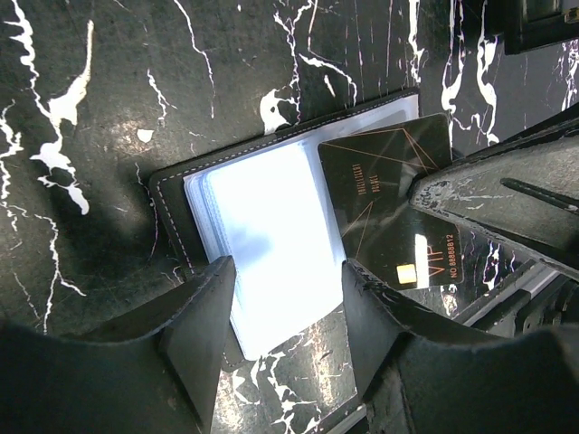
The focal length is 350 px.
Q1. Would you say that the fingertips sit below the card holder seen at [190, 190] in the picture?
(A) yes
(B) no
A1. A

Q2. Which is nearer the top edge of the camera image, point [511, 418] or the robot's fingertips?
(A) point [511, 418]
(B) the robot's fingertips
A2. B

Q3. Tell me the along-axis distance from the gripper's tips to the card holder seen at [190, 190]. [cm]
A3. 1.4 cm.

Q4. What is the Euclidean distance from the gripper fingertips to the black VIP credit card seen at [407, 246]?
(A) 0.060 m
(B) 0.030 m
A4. A

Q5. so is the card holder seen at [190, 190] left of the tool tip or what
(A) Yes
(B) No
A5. A

